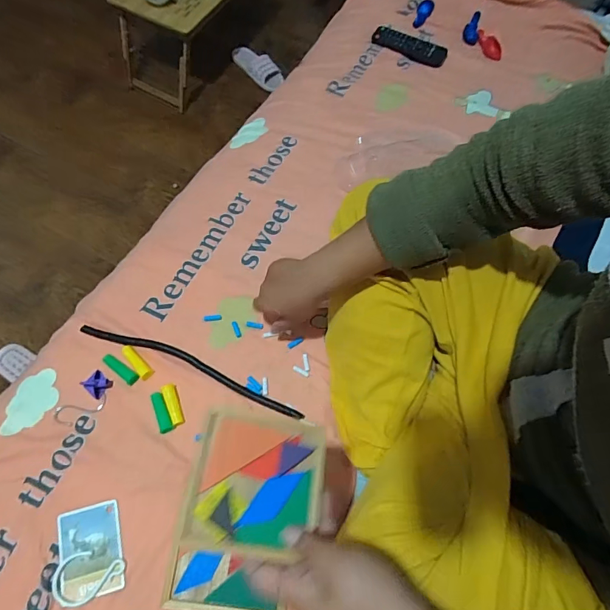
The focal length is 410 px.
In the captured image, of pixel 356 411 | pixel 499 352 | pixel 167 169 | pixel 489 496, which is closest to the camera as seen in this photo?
pixel 489 496

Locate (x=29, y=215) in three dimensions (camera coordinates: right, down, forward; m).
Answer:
(-0.828, -0.269, 1.221)

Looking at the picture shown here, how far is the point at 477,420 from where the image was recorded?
46.9 centimetres

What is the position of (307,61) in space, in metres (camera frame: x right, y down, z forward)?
(0.005, -0.552, 0.919)

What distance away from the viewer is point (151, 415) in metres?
0.57

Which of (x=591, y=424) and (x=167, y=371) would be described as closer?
(x=591, y=424)

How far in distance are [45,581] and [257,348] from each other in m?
0.38

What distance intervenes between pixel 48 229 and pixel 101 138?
0.45 metres

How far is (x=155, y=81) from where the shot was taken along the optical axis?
1.45m

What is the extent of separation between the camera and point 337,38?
3.029 ft

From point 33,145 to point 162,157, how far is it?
40.8 cm

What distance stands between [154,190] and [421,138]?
86.1 cm

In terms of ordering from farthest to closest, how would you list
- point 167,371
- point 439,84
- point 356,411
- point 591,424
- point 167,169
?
point 167,169, point 439,84, point 167,371, point 356,411, point 591,424

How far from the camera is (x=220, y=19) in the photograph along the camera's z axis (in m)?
1.35

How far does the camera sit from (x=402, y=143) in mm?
812

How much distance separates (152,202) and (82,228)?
0.22 metres

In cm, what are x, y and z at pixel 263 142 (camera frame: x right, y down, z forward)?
(-8.1, -32.1, 80.3)

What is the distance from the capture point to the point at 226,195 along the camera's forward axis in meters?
0.74

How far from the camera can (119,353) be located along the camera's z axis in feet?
1.98

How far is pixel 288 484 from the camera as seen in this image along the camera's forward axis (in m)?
0.33

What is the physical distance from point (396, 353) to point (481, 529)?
0.21 m

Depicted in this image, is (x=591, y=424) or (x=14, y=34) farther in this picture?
(x=14, y=34)

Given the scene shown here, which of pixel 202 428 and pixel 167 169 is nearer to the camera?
pixel 202 428
